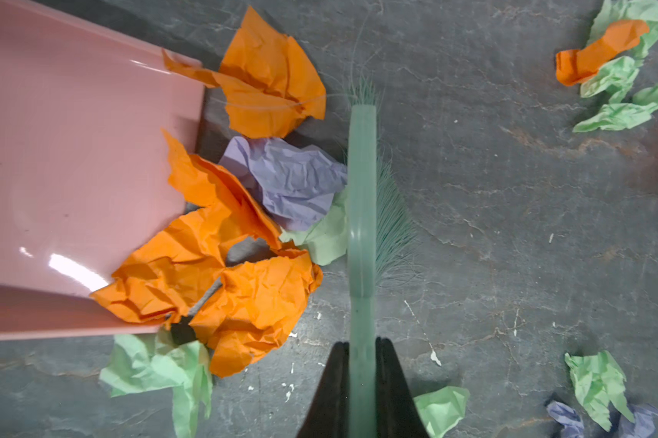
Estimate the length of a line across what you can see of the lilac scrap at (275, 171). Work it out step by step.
True size ≈ 6.6 cm
Opposite edges: (230, 141), (329, 207)
Size in pixels = √((329 − 230)² + (207 − 141)²) = 119 px
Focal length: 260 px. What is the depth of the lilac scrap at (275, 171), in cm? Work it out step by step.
Distance = focal length × true size ÷ size in pixels = 260 × 6.6 ÷ 119 = 14.4 cm
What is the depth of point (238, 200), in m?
0.148
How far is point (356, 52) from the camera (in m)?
0.176
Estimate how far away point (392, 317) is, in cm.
20.2
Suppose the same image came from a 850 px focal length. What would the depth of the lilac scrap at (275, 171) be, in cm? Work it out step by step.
Distance = focal length × true size ÷ size in pixels = 850 × 6.6 ÷ 119 = 47.1 cm
